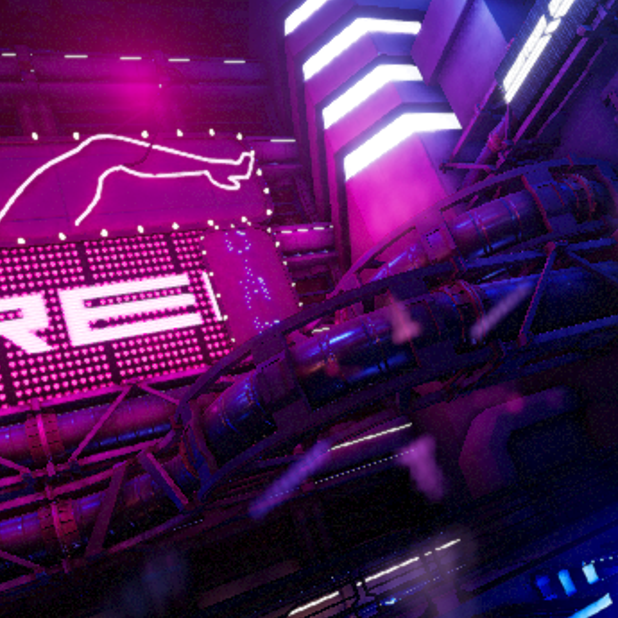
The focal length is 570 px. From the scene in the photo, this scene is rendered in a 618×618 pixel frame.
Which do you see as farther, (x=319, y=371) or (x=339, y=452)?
(x=339, y=452)

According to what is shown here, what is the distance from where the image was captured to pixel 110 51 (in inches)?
1463

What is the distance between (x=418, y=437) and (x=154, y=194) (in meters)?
13.5

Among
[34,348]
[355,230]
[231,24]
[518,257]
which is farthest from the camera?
[231,24]

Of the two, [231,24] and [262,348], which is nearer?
[262,348]

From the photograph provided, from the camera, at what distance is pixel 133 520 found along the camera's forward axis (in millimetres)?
15808

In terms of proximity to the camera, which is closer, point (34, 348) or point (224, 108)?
point (34, 348)

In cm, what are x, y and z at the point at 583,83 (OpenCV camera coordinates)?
(800, -649, 1645)

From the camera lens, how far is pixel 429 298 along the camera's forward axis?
10.9 m

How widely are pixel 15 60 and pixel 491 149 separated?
19074 mm

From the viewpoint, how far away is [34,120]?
26.1m

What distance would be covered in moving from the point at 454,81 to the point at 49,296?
15841 millimetres

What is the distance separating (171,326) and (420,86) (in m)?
13.3

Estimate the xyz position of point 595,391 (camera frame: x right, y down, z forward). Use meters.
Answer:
(7.95, 2.27, 14.66)

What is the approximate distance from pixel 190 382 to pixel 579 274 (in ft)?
45.8

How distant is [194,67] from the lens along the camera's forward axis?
28.4 m

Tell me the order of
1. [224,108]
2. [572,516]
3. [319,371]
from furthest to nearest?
[224,108] > [572,516] > [319,371]

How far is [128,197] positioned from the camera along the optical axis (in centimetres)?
2311

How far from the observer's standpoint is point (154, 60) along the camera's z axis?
27.9m

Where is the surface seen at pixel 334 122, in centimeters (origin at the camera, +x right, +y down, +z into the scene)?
(123, -733, 2445)

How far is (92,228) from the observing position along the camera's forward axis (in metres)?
22.1

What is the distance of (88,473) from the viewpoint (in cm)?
1758

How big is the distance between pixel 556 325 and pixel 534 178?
4.12m
